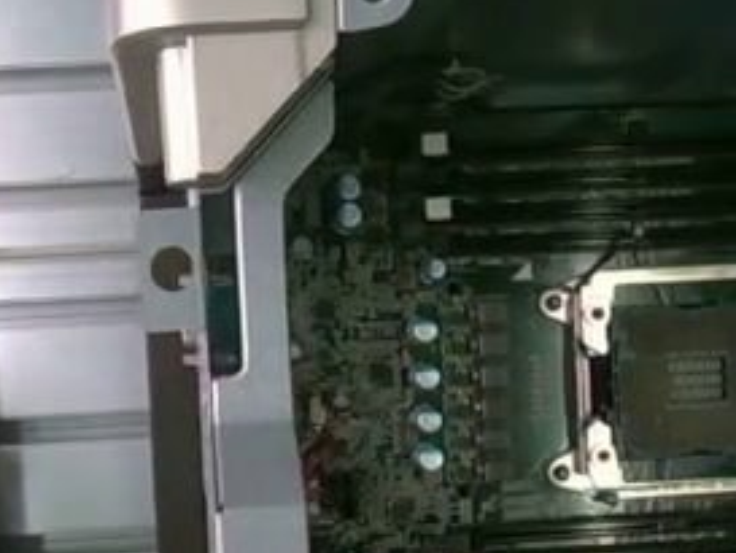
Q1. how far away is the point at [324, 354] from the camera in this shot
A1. 35 centimetres

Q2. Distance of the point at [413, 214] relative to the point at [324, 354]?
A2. 5 centimetres

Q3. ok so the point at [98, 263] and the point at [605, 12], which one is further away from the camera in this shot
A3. The point at [98, 263]

